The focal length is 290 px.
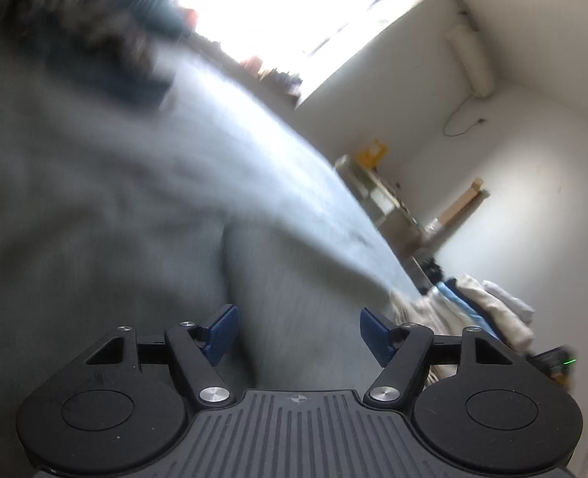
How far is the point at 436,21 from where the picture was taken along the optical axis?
6.039ft

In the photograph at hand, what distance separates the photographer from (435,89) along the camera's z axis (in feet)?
7.63

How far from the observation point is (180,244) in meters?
0.20

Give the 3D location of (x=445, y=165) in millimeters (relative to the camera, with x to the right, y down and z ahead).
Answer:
(1380, -675, 2321)

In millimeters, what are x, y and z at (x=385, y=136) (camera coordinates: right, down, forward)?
(871, -989, 2555)

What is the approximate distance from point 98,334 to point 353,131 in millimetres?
2634

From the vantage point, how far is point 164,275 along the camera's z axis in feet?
0.56

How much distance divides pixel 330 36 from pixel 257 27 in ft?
2.25

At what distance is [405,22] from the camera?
6.000 feet

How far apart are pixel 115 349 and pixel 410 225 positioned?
2.24 meters

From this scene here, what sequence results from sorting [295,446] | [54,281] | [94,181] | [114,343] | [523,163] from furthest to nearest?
[523,163] → [94,181] → [54,281] → [114,343] → [295,446]

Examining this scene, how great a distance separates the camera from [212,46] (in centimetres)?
169.6

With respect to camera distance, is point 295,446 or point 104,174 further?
point 104,174

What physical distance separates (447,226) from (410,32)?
67.87 inches

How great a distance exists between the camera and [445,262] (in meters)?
1.96

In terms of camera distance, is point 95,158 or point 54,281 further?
point 95,158

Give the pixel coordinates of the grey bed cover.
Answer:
(260, 152)

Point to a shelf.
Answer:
[383, 194]

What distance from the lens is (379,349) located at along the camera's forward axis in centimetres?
10.8
